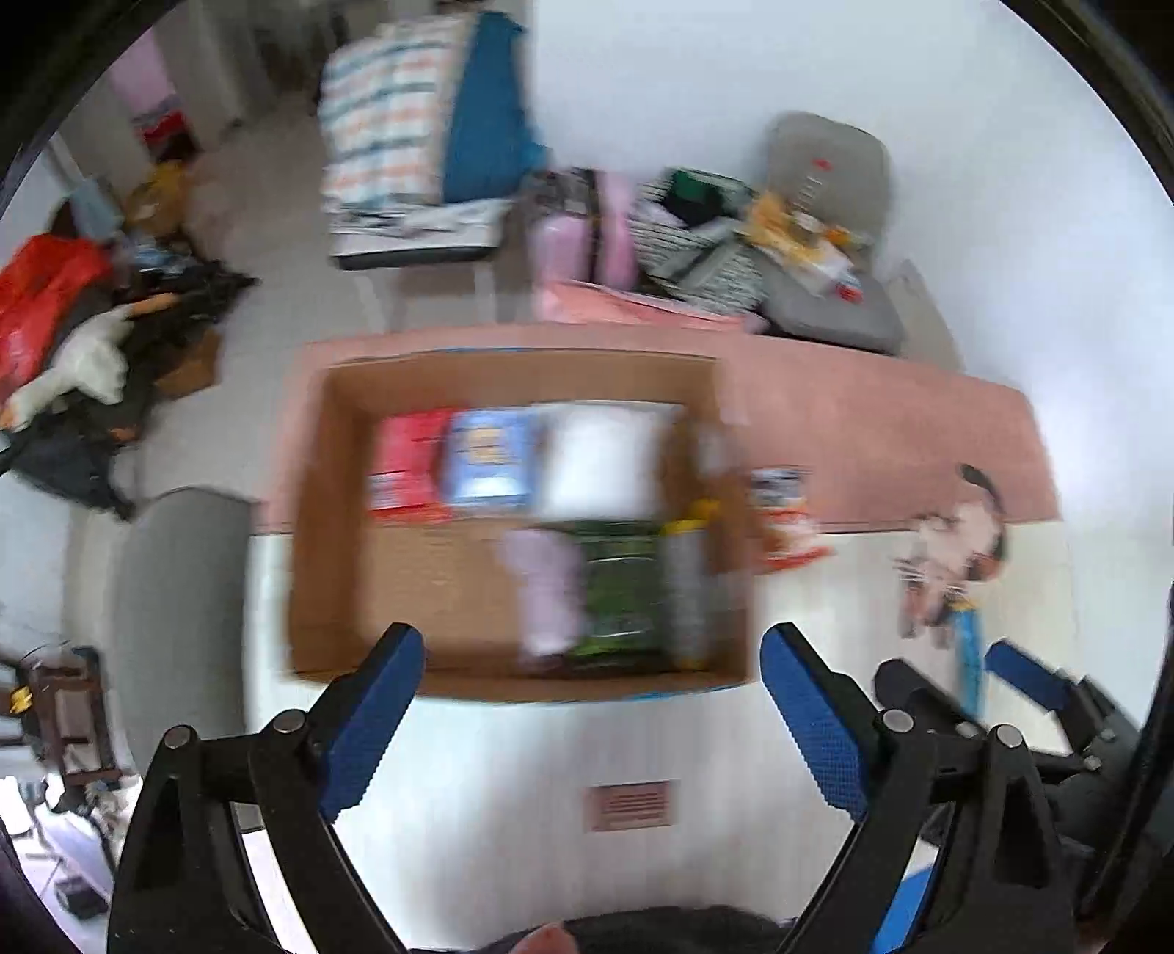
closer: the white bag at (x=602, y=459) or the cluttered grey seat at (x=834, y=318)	The white bag
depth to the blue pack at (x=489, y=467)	38 cm
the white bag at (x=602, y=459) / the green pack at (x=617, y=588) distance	10 cm
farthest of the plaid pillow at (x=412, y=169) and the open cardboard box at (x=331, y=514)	The plaid pillow
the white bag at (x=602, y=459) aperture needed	10 cm
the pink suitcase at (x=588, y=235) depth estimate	86 cm
